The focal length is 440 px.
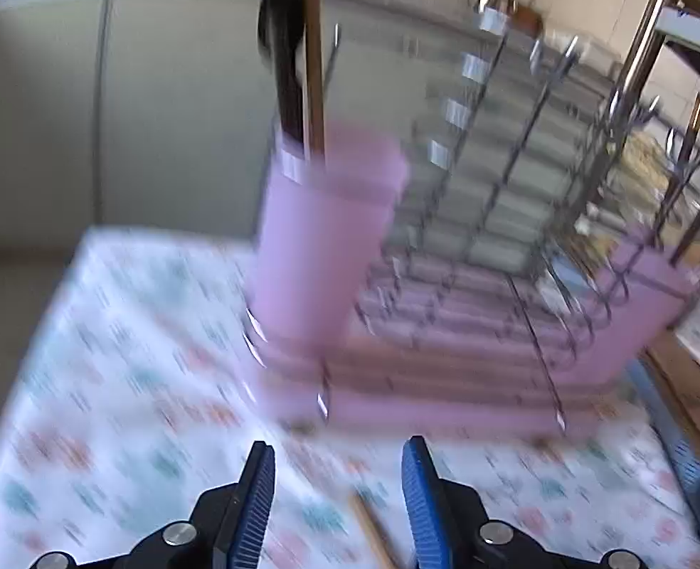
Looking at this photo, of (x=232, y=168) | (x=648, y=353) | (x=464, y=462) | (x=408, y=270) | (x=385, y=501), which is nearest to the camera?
(x=385, y=501)

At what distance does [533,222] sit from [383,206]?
3.503 ft

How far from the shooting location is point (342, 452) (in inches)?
9.68

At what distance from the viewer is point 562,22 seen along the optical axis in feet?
3.434

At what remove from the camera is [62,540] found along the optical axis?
15.2 cm

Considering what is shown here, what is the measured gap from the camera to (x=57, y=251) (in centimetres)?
94.0

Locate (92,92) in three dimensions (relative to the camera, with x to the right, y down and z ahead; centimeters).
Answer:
(-52.1, -41.6, 72.9)

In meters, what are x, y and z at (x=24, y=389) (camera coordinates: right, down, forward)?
(-0.200, 0.058, 0.209)

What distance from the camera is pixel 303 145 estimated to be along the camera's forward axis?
176mm

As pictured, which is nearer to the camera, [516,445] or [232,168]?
[516,445]

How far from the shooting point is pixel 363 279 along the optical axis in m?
0.215

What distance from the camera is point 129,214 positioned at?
0.931 meters

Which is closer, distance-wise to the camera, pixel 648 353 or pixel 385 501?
pixel 385 501

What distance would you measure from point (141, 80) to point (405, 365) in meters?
0.808

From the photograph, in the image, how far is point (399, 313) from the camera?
1.014 ft

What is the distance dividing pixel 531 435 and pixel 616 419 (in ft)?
0.328

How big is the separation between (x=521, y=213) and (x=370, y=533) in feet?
3.434

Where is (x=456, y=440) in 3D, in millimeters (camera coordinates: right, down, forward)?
(73, 104, 276)

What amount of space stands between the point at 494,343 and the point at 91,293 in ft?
0.984

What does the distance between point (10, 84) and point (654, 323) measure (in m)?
1.106

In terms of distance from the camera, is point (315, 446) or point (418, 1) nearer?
point (315, 446)

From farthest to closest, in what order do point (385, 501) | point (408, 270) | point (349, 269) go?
1. point (408, 270)
2. point (385, 501)
3. point (349, 269)

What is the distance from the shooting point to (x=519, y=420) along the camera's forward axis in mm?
271
